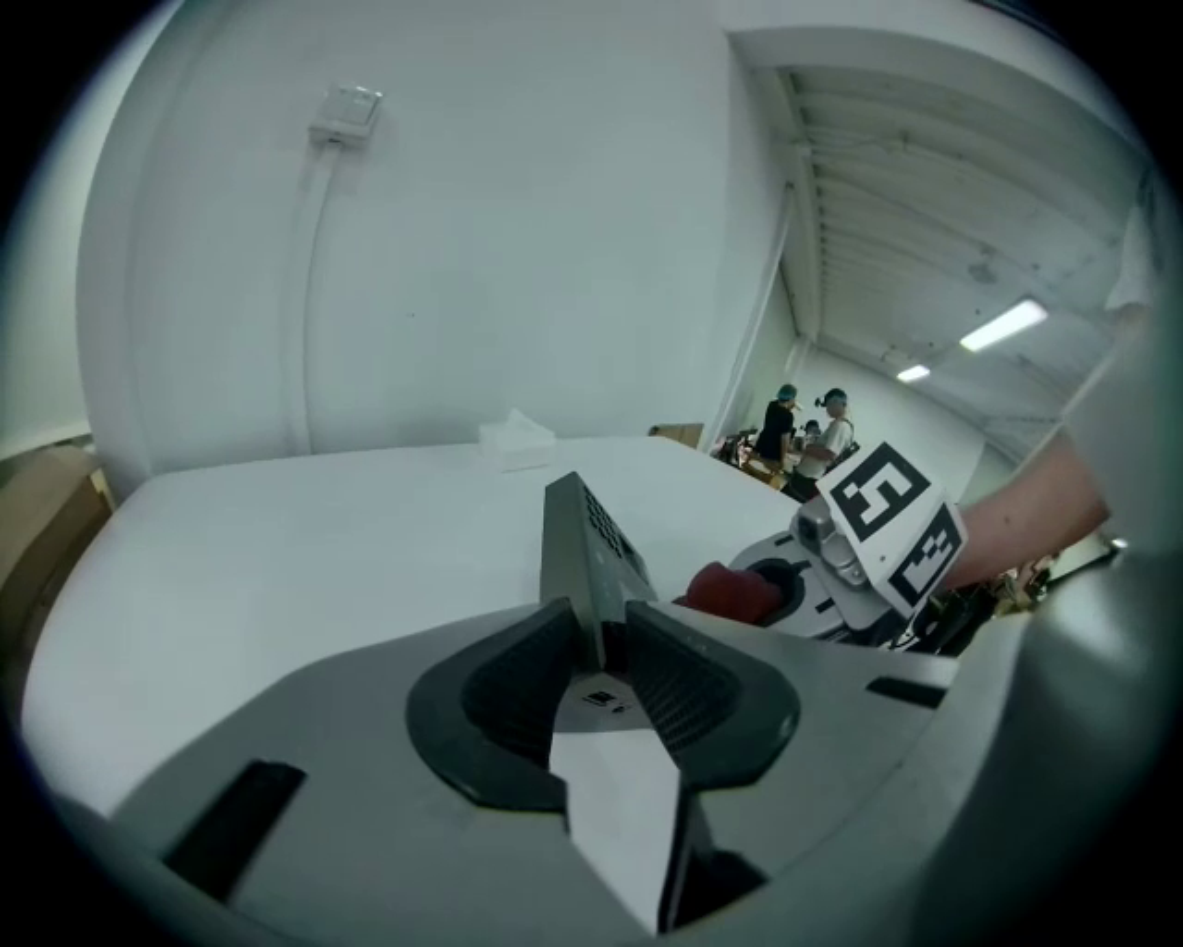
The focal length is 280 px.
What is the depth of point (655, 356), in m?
0.921
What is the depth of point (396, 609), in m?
0.187
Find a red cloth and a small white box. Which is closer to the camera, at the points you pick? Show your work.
Red cloth: at (729, 592), depth ~ 16.4 cm
Small white box: at (511, 444), depth ~ 40.5 cm
Comparison: 16.4 < 40.5
Closer to the camera: red cloth
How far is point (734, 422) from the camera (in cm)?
293.8
